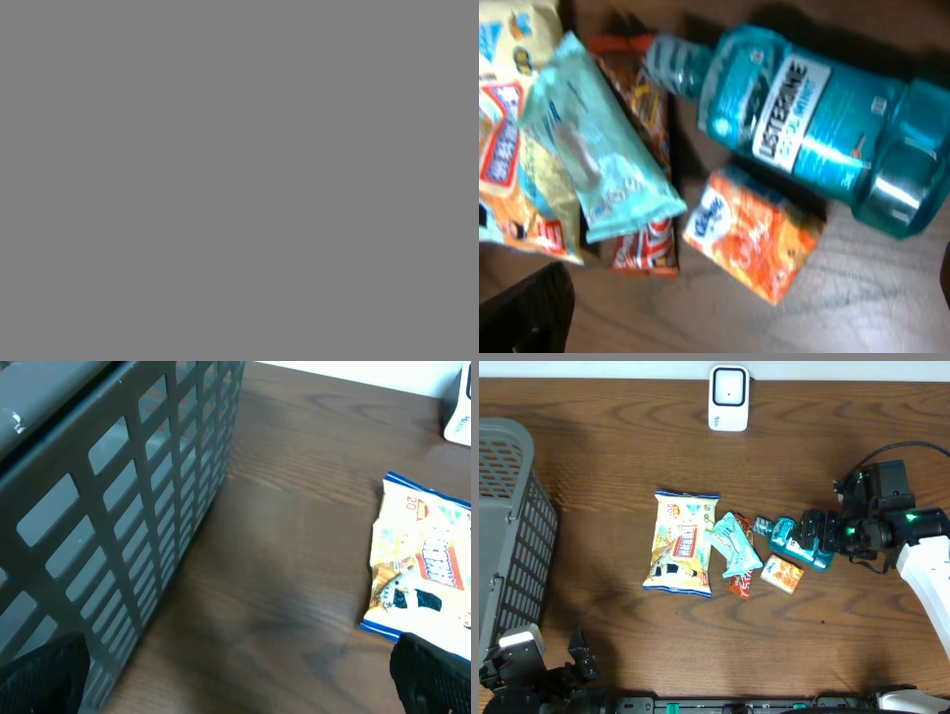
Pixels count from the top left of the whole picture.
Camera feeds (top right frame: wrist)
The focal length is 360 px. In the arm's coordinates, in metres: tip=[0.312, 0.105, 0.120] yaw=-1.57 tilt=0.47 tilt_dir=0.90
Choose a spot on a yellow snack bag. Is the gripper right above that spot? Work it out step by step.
Yellow snack bag: at (496, 116)
Going straight down, the gripper lands at: (820, 192)
Offset right in the picture ≈ -0.256 m
Offset up in the picture ≈ 0.035 m
Picture right, in the arm's axes = (cos(yaw), sin(yaw)) = (cos(-1.57), sin(-1.57)) = (0.001, -1.000)
Picture up, in the arm's axes = (-sin(yaw), cos(yaw)) = (1.000, 0.001)
Move = offset right × picture right + offset up × picture up = -0.256 × (0.001, -1.000) + 0.035 × (1.000, 0.001) = (0.035, 0.256) m
New position = tip + move = (0.312, 0.105) + (0.035, 0.256) = (0.347, 0.361) m
Length of the move = √(0.035² + 0.256²) = 0.258 m
Lined up (within 0.02 m)? 0.258 ≥ 0.02, so no
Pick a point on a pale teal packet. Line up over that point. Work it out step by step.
Pale teal packet: at (599, 143)
Going straight down, the gripper lands at: (820, 192)
Offset right in the picture ≈ -0.130 m
Offset up in the picture ≈ 0.022 m
Picture right, in the arm's axes = (cos(yaw), sin(yaw)) = (cos(-1.57), sin(-1.57)) = (0.001, -1.000)
Picture up, in the arm's axes = (-sin(yaw), cos(yaw)) = (1.000, 0.001)
Move = offset right × picture right + offset up × picture up = -0.130 × (0.001, -1.000) + 0.022 × (1.000, 0.001) = (0.022, 0.130) m
New position = tip + move = (0.312, 0.105) + (0.022, 0.130) = (0.334, 0.235) m
Length of the move = √(0.022² + 0.130²) = 0.132 m
Lined up to begin with (within 0.02 m)? 0.132 ≥ 0.02, so no
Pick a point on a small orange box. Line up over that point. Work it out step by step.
Small orange box: at (750, 229)
Going straight down, the gripper lands at: (820, 192)
Offset right in the picture ≈ -0.042 m
Offset up in the picture ≈ -0.028 m
Picture right, in the arm's axes = (cos(yaw), sin(yaw)) = (cos(-1.57), sin(-1.57)) = (0.001, -1.000)
Picture up, in the arm's axes = (-sin(yaw), cos(yaw)) = (1.000, 0.001)
Move = offset right × picture right + offset up × picture up = -0.042 × (0.001, -1.000) + (-0.028) × (1.000, 0.001) = (-0.028, 0.042) m
New position = tip + move = (0.312, 0.105) + (-0.028, 0.042) = (0.284, 0.147) m
Length of the move = √((-0.028)² + 0.042²) = 0.050 m
Lined up to begin with (within 0.02 m)? 0.050 ≥ 0.02, so no
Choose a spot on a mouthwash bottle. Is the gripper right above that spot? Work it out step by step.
Mouthwash bottle: at (816, 130)
Going straight down, the gripper lands at: (820, 192)
Offset right in the picture ≈ -0.002 m
Offset up in the picture ≈ 0.034 m
Picture right, in the arm's axes = (cos(yaw), sin(yaw)) = (cos(-1.57), sin(-1.57)) = (0.001, -1.000)
Picture up, in the arm's axes = (-sin(yaw), cos(yaw)) = (1.000, 0.001)
Move = offset right × picture right + offset up × picture up = -0.002 × (0.001, -1.000) + 0.034 × (1.000, 0.001) = (0.034, 0.002) m
New position = tip + move = (0.312, 0.105) + (0.034, 0.002) = (0.346, 0.107) m
Length of the move = √(0.034² + 0.002²) = 0.034 m
Lined up (within 0.02 m)? 0.034 ≥ 0.02, so no
